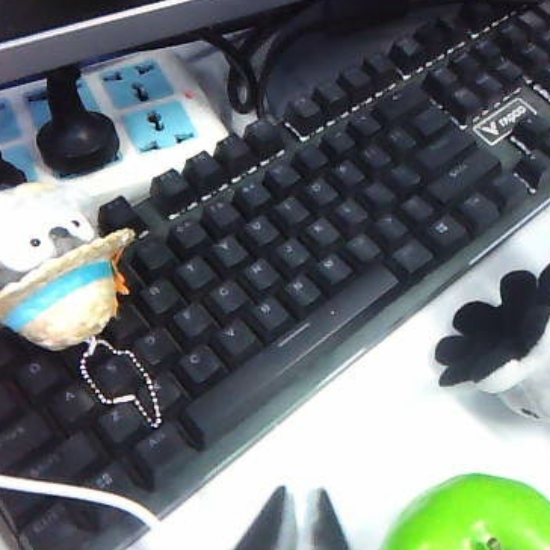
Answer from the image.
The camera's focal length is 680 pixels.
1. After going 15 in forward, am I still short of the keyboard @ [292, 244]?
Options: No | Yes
No
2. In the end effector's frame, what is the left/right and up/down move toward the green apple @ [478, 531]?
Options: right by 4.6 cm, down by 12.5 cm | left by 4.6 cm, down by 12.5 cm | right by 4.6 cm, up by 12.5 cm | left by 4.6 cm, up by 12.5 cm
right by 4.6 cm, down by 12.5 cm
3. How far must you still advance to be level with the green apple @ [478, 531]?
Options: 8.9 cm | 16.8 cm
8.9 cm
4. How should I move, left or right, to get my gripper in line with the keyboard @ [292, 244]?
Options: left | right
left
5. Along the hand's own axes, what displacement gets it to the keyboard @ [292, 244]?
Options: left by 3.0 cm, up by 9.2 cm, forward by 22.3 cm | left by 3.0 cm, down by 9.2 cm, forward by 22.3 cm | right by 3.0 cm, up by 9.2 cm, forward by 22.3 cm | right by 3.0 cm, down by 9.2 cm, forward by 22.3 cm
left by 3.0 cm, down by 9.2 cm, forward by 22.3 cm
